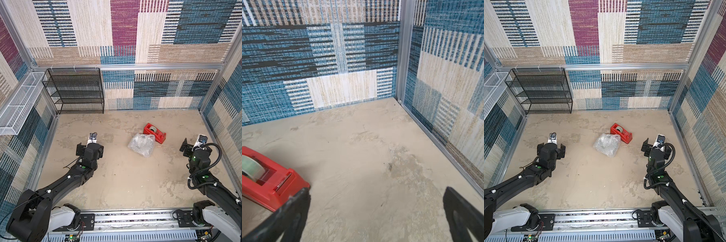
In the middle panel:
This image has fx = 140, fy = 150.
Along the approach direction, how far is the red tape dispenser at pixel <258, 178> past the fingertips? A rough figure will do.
11 cm.
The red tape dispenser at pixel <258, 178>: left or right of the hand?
Left.
